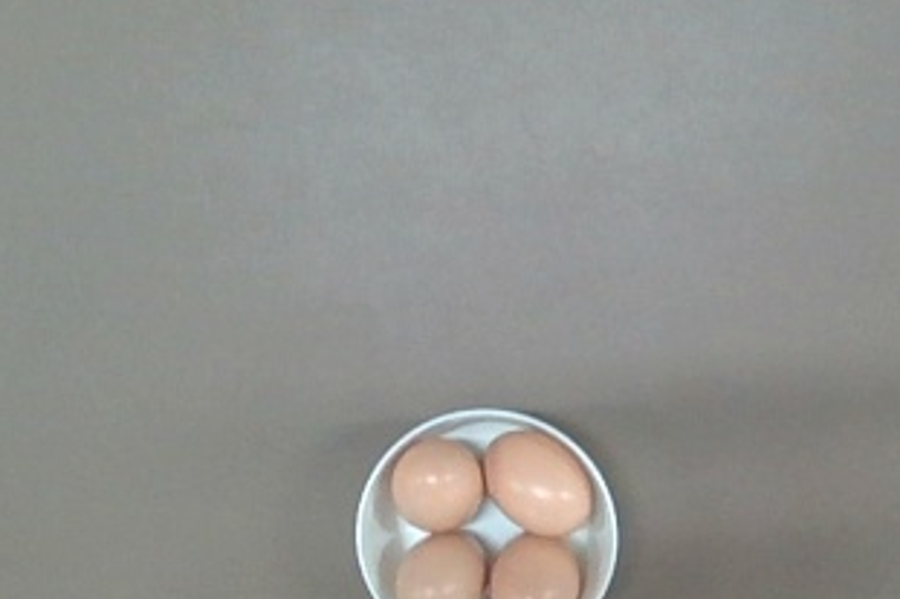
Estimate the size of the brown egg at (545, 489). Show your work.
Physical size ~ 5.5 cm
Opposite edges: (497, 440), (580, 524)
Apparent size = sqrt((580 - 497)**2 + (524 - 440)**2) = 118 px
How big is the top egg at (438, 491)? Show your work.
Physical size ~ 4.2 cm
Opposite edges: (438, 438), (438, 530)
Apparent size = 530 - 438 = 92 px
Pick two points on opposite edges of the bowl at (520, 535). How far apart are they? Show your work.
Physical size ~ 12.1 cm
Opposite edges: (357, 535), (617, 535)
Apparent size = 617 - 357 = 260 px
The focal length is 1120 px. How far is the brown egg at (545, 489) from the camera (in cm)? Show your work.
Depth = focal length * physical size / apparent size = 1120 * 5.5 / 118 = 52.2 cm
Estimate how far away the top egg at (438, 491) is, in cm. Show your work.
Depth = focal length * physical size / apparent size = 1120 * 4.2 / 92 = 51.1 cm
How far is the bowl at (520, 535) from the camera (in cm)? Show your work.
Depth = focal length * physical size / apparent size = 1120 * 12.1 / 260 = 52.1 cm
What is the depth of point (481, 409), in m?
0.548
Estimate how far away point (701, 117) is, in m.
0.524
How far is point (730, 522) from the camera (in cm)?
55.8
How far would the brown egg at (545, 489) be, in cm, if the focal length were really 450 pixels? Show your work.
Depth = focal length * physical size / apparent size = 450 * 5.5 / 118 = 21.0 cm
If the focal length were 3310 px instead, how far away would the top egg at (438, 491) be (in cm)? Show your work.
Depth = focal length * physical size / apparent size = 3310 * 4.2 / 92 = 151.1 cm
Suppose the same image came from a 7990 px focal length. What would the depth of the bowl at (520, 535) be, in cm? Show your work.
Depth = focal length * physical size / apparent size = 7990 * 12.1 / 260 = 371.8 cm
